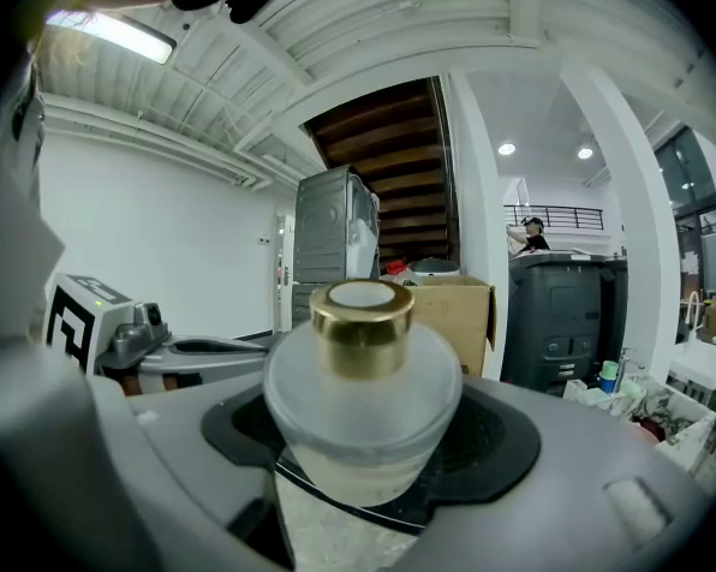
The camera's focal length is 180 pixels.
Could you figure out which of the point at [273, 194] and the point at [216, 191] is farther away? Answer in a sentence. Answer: I'd go with the point at [273, 194].
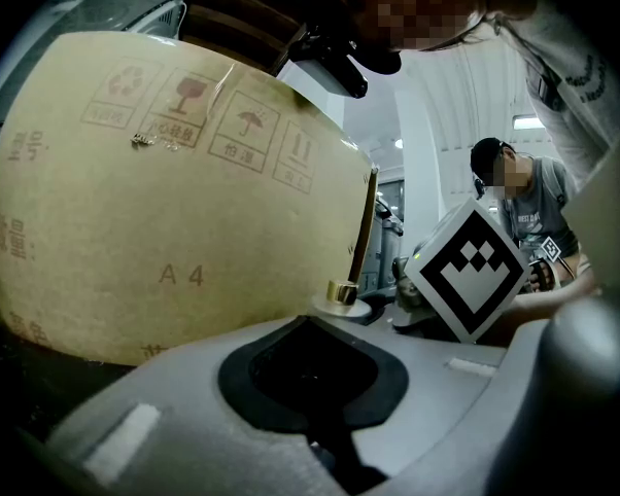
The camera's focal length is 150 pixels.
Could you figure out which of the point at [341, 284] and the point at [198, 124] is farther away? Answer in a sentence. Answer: I'd go with the point at [341, 284].
